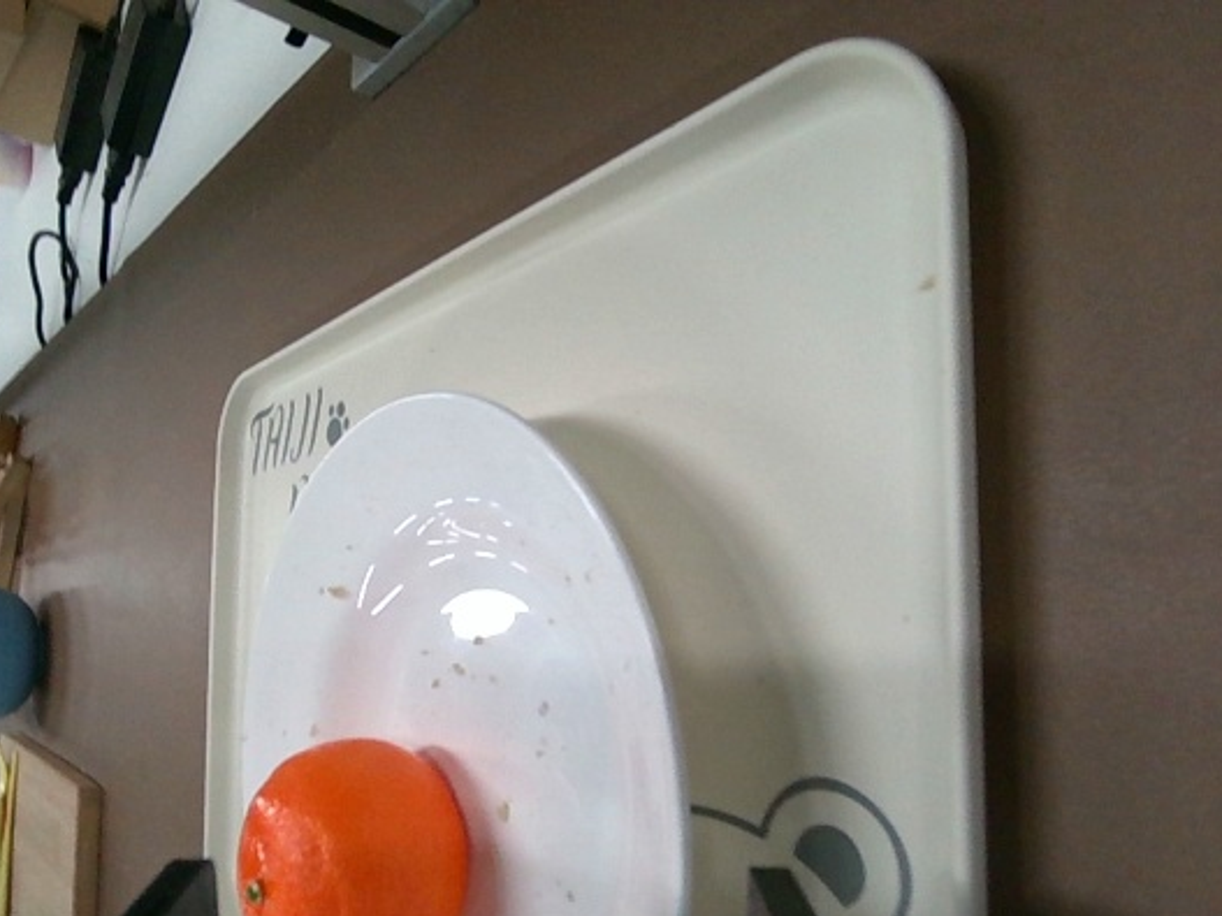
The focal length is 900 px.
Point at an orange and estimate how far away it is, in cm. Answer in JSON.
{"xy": [353, 847], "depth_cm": 24.6}
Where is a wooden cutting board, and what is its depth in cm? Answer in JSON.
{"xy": [56, 824], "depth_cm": 69.0}
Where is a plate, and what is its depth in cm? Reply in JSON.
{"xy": [453, 608], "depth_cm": 30.2}
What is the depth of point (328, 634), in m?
0.342
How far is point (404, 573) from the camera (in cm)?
31.1
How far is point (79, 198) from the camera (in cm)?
81.7
